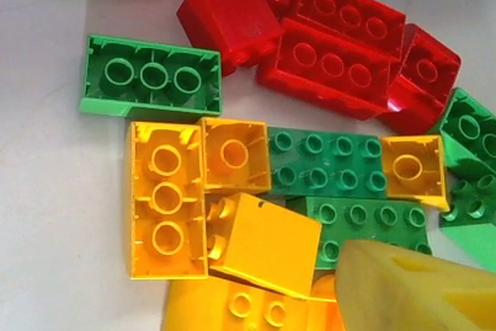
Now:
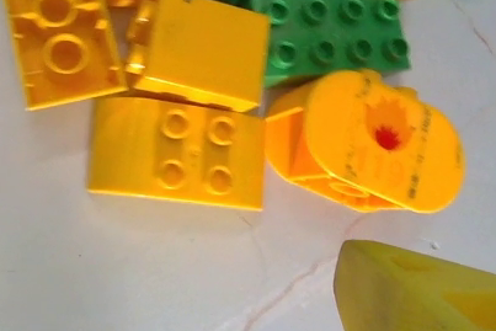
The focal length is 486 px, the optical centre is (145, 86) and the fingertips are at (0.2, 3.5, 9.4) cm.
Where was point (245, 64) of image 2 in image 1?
[299, 263]
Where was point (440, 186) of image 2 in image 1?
out of view
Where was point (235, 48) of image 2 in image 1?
[294, 249]
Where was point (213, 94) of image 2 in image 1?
[272, 285]
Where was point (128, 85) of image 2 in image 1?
[208, 269]
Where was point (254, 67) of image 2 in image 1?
[306, 266]
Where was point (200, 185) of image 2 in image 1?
out of view
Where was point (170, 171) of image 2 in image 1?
out of view
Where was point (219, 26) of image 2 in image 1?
[284, 229]
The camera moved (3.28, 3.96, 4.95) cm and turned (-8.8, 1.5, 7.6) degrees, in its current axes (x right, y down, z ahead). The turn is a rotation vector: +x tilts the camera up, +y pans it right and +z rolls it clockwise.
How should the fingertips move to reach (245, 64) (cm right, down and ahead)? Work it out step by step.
Same point in image 1: (299, 263)
Lens distortion: small
Corrected for the turn = (299, 263) rotated by (8.8, -1.5, -7.6) degrees = (296, 162)
Parallax in y = 162 - 64 = 98 px
Pixels from centre = 162 - 86 = 76 px
Depth = (focal length * move down - pixels from centre * move ahead) / parallax = (486 * 3.96 - 76 * 4.95) / 98 = (1924.56 - 376.2) / 98 = 1548.36 / 98 = 15.8 cm
Right of the camera = (x - centre x) * depth / focal length = (245 - 145) * 15.8 / 486 = 3.3 cm
Down from the camera = (y - centre y) * depth / focal length = (64 - 86) * 15.8 / 486 = -0.7 cm
From the fingertips = (right, down, depth) - fingertips = (3.3, -0.7, 15.8) - (0.2, 3.5, 9.4) = (3.1, -4.2, 6.4) cm
Between the fingers? no
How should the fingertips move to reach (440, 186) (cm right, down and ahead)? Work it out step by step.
Same point in image 1: out of view, so can't triangulate
Depth by eye ~ 16.3 cm
Right of the camera = (x - centre x) * depth / focal length = (440 - 145) * 16.3 / 486 = 9.9 cm
Down from the camera = (y - centre y) * depth / focal length = (186 - 86) * 16.3 / 486 = 3.4 cm
From the fingertips = (right, down, depth) - fingertips = (9.9, 3.4, 16.3) - (0.2, 3.5, 9.4) = (9.7, -0.1, 6.9) cm
Between the fingers? no
